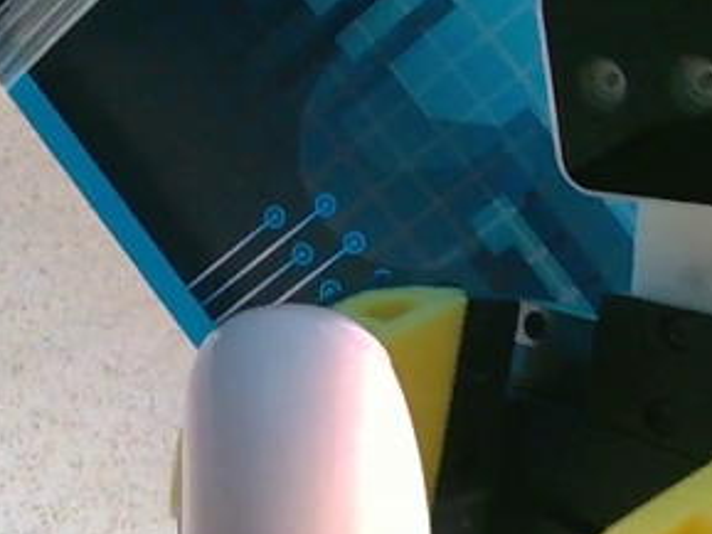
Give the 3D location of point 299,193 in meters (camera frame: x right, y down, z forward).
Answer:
(-0.045, -0.058, 0.752)

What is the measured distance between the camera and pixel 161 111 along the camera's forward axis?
2.533 ft

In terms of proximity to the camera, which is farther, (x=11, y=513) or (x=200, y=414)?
(x=11, y=513)

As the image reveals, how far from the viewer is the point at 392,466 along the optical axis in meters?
0.08

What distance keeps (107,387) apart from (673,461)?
1.550ft

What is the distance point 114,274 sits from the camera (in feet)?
2.25

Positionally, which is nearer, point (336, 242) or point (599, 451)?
point (599, 451)

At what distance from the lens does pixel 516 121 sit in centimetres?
70.5

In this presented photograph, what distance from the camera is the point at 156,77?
768 millimetres

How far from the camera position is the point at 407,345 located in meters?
0.17

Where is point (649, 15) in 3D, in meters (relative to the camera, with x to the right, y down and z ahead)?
(0.044, -0.038, 0.147)

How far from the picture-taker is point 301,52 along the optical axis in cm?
73.6

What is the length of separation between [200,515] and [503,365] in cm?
11.9

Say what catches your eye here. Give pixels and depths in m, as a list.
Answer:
- case (296, 468): 0.074 m

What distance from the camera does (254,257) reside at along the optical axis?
0.77 m

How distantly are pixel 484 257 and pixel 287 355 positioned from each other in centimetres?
64.8

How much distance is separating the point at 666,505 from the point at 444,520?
0.260ft

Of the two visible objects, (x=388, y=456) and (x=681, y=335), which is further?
(x=681, y=335)
